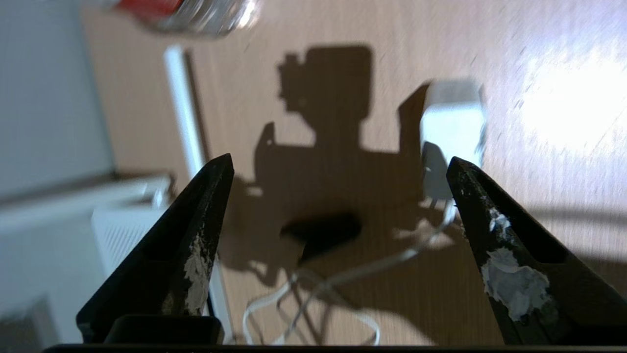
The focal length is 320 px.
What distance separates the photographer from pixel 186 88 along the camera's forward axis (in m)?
0.29

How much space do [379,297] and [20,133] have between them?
1.115ft

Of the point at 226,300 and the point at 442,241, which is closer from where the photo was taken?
the point at 442,241

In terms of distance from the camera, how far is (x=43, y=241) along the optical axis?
0.28 meters

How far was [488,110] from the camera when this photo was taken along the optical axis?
0.21m

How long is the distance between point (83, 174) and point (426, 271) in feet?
1.10

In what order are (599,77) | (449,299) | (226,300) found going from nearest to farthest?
1. (599,77)
2. (449,299)
3. (226,300)

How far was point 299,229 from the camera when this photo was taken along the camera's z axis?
0.29 meters

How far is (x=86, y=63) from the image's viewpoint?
0.32 meters

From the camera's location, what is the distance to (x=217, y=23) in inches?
8.92

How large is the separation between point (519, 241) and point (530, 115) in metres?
0.16

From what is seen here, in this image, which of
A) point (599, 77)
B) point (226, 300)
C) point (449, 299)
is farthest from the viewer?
point (226, 300)

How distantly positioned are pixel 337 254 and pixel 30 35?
0.33m

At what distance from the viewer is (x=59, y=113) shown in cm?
29.8

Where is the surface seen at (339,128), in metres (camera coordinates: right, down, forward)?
(0.020, -0.042, 0.258)

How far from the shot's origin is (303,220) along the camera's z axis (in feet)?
0.95

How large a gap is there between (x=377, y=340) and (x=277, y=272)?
0.11 m

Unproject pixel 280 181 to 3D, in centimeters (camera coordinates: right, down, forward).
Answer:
(-3.0, 0.1, 28.9)

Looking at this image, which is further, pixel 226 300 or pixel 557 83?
pixel 226 300

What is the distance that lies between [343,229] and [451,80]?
141 mm

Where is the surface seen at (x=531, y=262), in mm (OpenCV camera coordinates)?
(52, 19, 76)

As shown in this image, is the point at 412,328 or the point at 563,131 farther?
the point at 412,328

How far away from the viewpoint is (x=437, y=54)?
0.709ft
